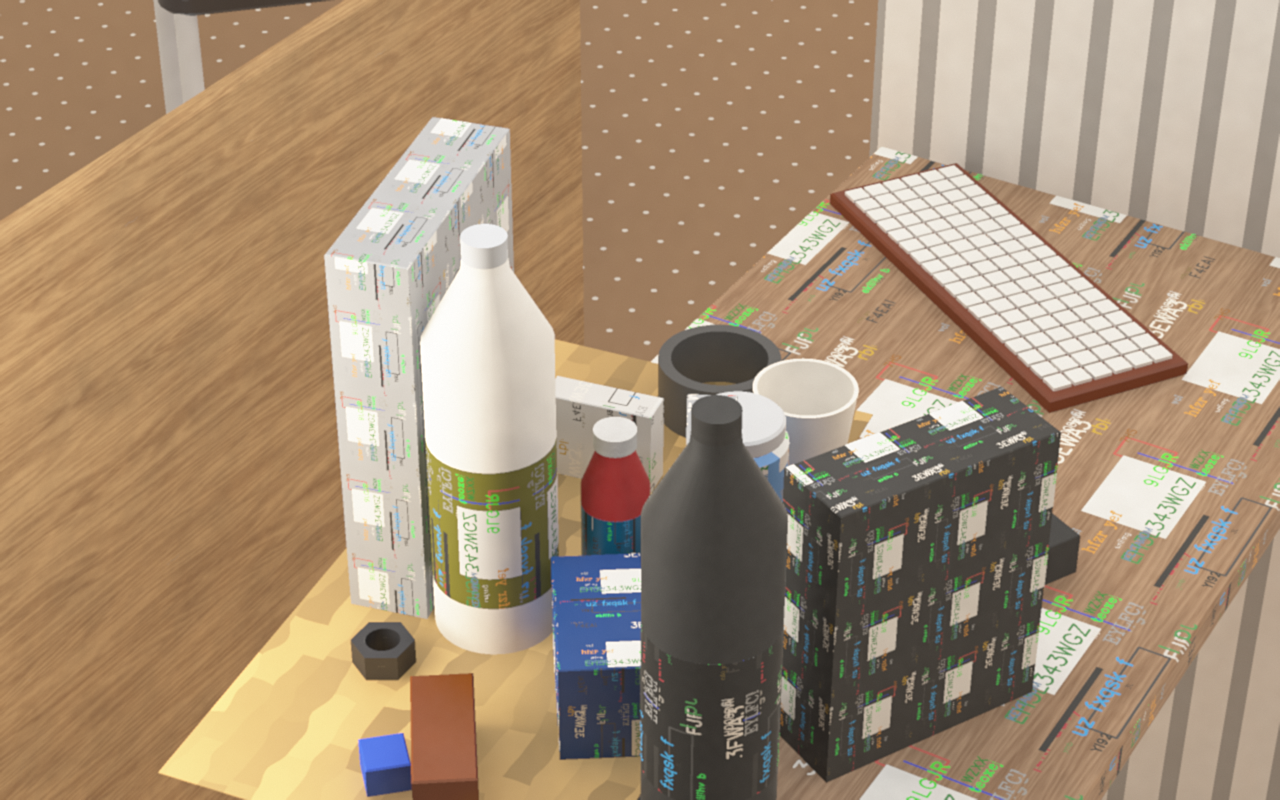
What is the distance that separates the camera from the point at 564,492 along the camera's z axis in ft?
6.561

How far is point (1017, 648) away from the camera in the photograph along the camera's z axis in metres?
1.779

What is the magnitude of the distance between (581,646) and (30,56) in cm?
262.3

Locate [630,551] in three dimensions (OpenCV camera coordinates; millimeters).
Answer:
(-7, 105, 1840)

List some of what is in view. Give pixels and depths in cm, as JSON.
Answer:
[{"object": "nut", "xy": [383, 651], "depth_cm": 181.5}]

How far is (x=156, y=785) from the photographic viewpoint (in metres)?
2.324

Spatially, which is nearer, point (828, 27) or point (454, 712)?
point (454, 712)

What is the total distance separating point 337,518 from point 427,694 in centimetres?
73.9

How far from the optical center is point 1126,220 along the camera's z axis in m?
2.333

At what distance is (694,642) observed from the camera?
1.590 m

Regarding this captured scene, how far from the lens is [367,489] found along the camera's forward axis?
1825 mm

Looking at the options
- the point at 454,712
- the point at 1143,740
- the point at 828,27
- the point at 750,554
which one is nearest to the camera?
the point at 750,554

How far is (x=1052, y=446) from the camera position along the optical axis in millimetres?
1692

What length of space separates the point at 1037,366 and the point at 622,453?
456mm

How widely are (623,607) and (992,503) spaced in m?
0.257

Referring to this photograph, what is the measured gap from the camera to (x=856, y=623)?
1.673 m

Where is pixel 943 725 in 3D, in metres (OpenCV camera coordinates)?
(0.203, 0.217, 1.776)
